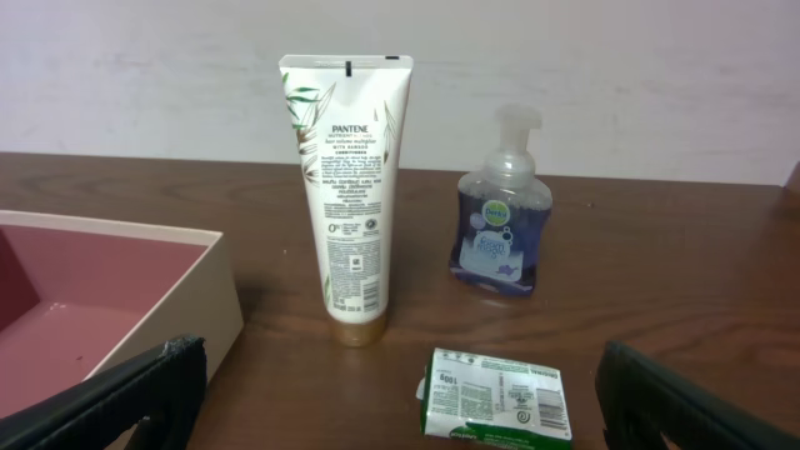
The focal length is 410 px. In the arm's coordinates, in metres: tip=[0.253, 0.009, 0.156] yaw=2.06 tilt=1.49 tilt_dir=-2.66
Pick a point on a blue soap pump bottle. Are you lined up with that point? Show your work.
Blue soap pump bottle: at (504, 198)
Spot straight below the gripper: below the picture
Error right in the picture ≈ 0.085 m
Error up in the picture ≈ 0.230 m
Picture right, in the arm's axes = (cos(yaw), sin(yaw)) = (cos(2.06), sin(2.06)) = (-0.470, 0.883)
Picture up, in the arm's axes = (-sin(yaw), cos(yaw)) = (-0.883, -0.470)
Move = error right × picture right + error up × picture up = 0.085 × (-0.470, 0.883) + 0.230 × (-0.883, -0.470) = (-0.243, -0.033) m
New position = tip + move = (0.253, 0.009) + (-0.243, -0.033) = (0.010, -0.024) m
Length of the move = √((-0.243)² + (-0.033)²) = 0.245 m
Lined up (within 0.02 m)? 0.245 ≥ 0.02, so no
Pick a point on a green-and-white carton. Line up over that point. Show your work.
Green-and-white carton: at (493, 398)
Spot straight below the gripper: below the picture
Error right in the picture ≈ 0.056 m
Error up in the picture ≈ 0.097 m
Picture right, in the arm's axes = (cos(yaw), sin(yaw)) = (cos(2.06), sin(2.06)) = (-0.470, 0.883)
Picture up, in the arm's axes = (-sin(yaw), cos(yaw)) = (-0.883, -0.470)
Move = error right × picture right + error up × picture up = 0.056 × (-0.470, 0.883) + 0.097 × (-0.883, -0.470) = (-0.112, 0.004) m
New position = tip + move = (0.253, 0.009) + (-0.112, 0.004) = (0.141, 0.013) m
Length of the move = √((-0.112)² + 0.004²) = 0.112 m
Already lined up (within 0.02 m)? 0.112 ≥ 0.02, so no
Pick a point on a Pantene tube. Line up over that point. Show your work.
Pantene tube: at (345, 89)
Spot straight below the gripper: below the picture
Error right in the picture ≈ -0.029 m
Error up in the picture ≈ 0.175 m
Picture right, in the arm's axes = (cos(yaw), sin(yaw)) = (cos(2.06), sin(2.06)) = (-0.470, 0.883)
Picture up, in the arm's axes = (-sin(yaw), cos(yaw)) = (-0.883, -0.470)
Move = error right × picture right + error up × picture up = -0.029 × (-0.470, 0.883) + 0.175 × (-0.883, -0.470) = (-0.141, -0.108) m
New position = tip + move = (0.253, 0.009) + (-0.141, -0.108) = (0.112, -0.099) m
Length of the move = √((-0.141)² + (-0.108)²) = 0.178 m
Already lined up (within 0.02 m)? 0.178 ≥ 0.02, so no
